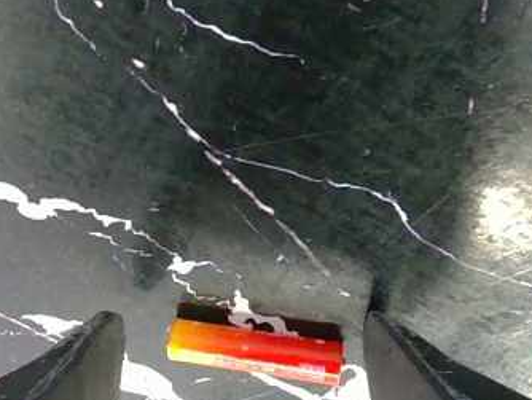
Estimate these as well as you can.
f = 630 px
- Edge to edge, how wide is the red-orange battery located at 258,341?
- 10 millimetres.
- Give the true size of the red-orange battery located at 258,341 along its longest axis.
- 43 millimetres.
